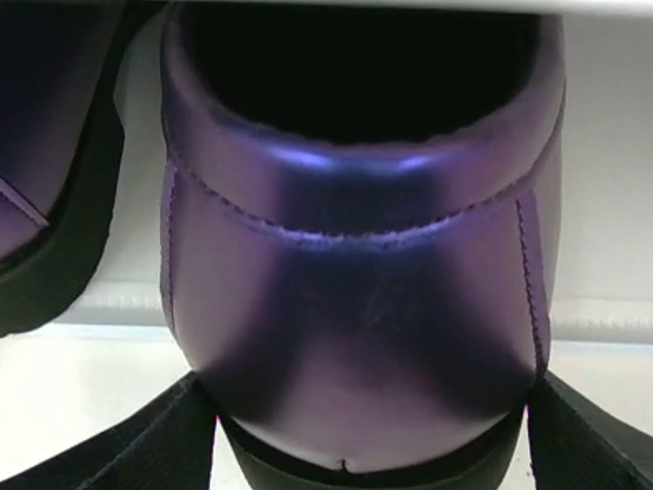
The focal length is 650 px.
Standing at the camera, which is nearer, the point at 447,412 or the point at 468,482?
the point at 447,412

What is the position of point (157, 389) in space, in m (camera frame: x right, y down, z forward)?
(-0.056, 0.048, 0.219)

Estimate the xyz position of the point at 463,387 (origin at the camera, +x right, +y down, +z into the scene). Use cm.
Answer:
(2.4, 2.5, 11.0)

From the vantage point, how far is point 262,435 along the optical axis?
123mm

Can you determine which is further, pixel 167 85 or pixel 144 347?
pixel 144 347

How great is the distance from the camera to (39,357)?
22.6 cm

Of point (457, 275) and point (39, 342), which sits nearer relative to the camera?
point (457, 275)

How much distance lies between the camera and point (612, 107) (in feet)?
0.78

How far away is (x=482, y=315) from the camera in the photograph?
0.10 meters

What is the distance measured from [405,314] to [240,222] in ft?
0.09

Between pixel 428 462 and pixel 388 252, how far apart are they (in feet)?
0.19

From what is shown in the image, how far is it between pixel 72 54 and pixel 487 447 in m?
0.15

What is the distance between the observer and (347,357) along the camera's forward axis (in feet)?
0.33

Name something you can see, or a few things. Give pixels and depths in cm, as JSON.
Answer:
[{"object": "glossy dark purple shoe", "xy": [358, 275], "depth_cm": 8.8}]

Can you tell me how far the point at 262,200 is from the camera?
0.08 m

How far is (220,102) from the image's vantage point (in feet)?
0.28

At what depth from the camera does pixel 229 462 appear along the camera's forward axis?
20.9cm

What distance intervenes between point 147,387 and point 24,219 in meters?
0.07
